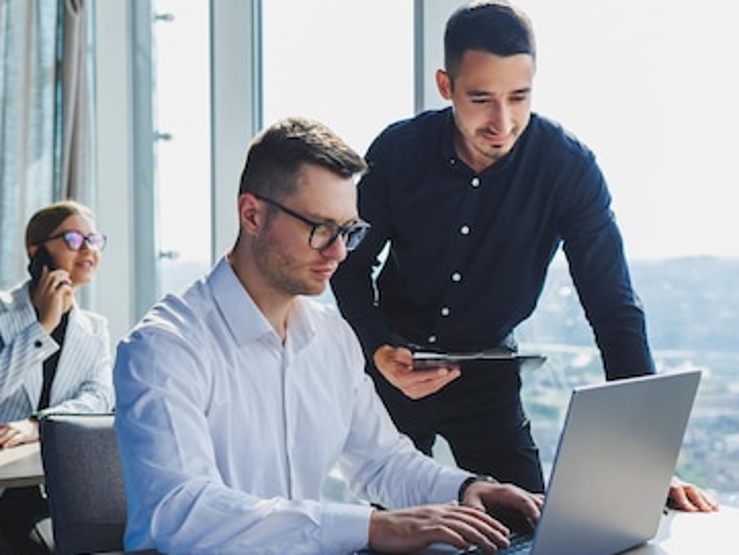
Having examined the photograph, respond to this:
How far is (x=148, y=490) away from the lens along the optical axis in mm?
1798

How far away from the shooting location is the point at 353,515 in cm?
175

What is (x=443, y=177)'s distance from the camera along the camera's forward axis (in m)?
2.64

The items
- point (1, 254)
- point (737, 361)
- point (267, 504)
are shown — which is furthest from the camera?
point (1, 254)

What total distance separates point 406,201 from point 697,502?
0.89 meters

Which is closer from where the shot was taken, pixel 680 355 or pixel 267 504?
pixel 267 504

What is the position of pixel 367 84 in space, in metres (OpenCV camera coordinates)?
(-0.01, -0.58, 3.80)

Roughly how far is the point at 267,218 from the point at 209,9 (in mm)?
3031

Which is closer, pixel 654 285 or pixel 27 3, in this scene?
pixel 654 285

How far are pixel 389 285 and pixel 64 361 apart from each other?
1.16 m

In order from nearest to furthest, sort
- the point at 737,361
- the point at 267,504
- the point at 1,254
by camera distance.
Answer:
the point at 267,504 → the point at 737,361 → the point at 1,254

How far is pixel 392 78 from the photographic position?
365cm

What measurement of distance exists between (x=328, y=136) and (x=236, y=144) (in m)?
2.60

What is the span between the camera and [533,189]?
2.56 metres

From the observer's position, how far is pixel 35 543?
122 inches

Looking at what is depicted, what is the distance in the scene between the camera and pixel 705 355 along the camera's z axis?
2657mm

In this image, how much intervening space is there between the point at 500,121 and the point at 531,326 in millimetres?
961

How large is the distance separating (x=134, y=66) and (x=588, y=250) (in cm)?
363

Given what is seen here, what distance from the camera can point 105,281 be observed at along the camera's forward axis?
5.68 m

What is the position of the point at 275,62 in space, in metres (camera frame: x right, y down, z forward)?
(-0.33, -0.76, 4.44)

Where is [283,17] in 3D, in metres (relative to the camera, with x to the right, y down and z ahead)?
(-0.30, -0.90, 4.36)

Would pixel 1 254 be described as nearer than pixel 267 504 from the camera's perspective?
No

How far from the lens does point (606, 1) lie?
9.52 ft
